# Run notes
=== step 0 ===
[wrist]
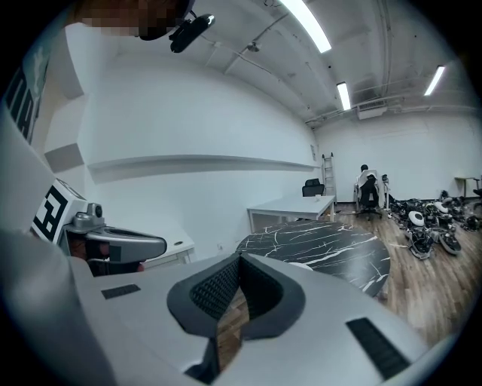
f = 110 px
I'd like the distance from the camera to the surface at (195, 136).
Roughly 1.10 metres.
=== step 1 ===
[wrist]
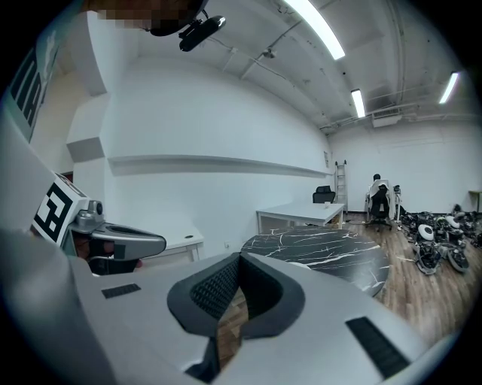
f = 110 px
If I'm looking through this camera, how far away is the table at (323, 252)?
Roughly 0.46 metres.
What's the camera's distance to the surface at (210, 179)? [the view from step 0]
Roughly 1.35 metres.
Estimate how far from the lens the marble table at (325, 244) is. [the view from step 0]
Roughly 0.48 metres.
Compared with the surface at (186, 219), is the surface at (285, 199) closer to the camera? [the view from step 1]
No.
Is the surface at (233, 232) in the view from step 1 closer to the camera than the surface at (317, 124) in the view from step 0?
Yes.
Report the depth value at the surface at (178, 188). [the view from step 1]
Roughly 1.14 metres.
